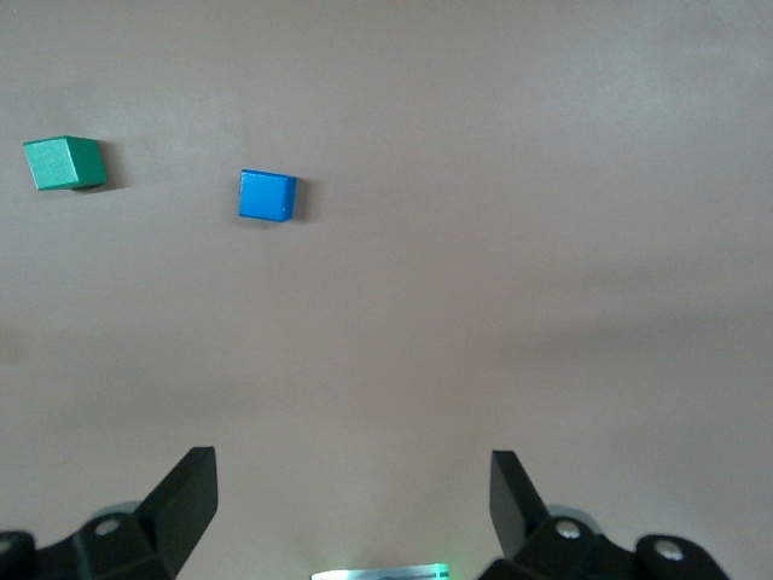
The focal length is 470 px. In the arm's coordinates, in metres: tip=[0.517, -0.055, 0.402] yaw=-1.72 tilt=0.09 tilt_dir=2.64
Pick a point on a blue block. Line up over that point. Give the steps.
Blue block: at (267, 198)
Where the gripper would land: (387, 275)
Gap right in the picture ~ -0.126 m
Gap up in the picture ~ 0.091 m
Picture right, in the arm's axes = (cos(yaw), sin(yaw)) = (cos(-1.72), sin(-1.72)) = (-0.149, -0.989)
Picture up, in the arm's axes = (-sin(yaw), cos(yaw)) = (0.989, -0.149)
Move = gap right * picture right + gap up * picture up = -0.126 * (-0.149, -0.989) + 0.091 * (0.989, -0.149) = (0.109, 0.111) m
Goal = tip + move = (0.517, -0.055) + (0.109, 0.111) = (0.626, 0.056) m
Length of the move = sqrt(0.109**2 + 0.111**2) = 0.156 m
Lined up before moving (within 0.02 m)? 0.156 >= 0.02, so no
